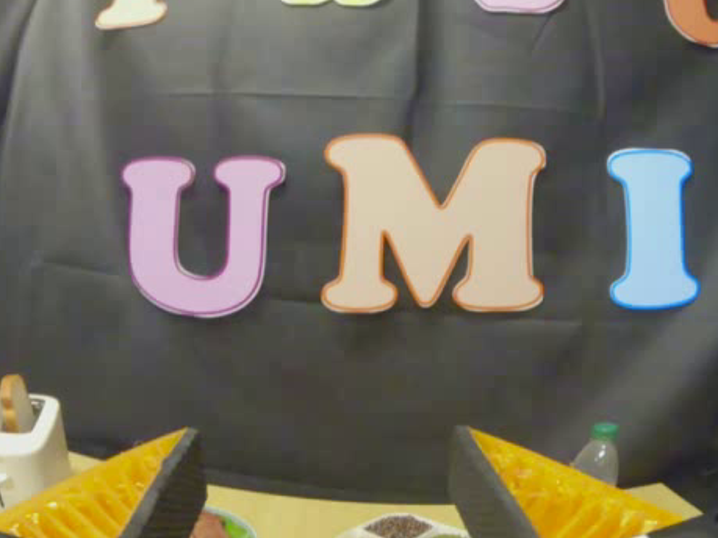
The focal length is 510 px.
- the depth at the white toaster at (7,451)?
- 42.9 cm or so.
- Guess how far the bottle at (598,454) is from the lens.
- Around 47.9 cm.
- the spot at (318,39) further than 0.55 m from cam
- yes
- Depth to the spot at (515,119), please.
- Roughly 74.2 cm.
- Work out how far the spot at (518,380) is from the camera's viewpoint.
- That's 74.2 cm.
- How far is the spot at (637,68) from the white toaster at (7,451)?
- 109.4 cm
